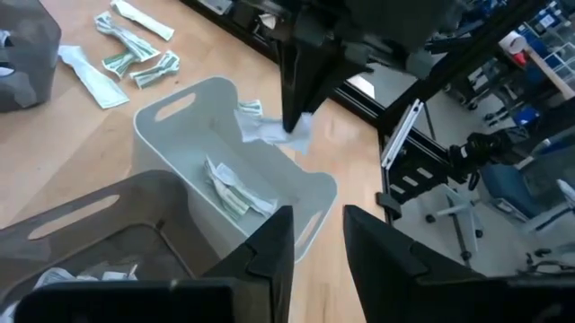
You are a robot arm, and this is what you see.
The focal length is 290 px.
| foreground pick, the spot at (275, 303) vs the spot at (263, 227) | The spot at (275, 303). |
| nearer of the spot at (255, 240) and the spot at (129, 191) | The spot at (255, 240). |
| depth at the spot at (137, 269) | 25.4 cm. |
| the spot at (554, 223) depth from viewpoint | 178.2 cm. |
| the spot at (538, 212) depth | 176.8 cm. |
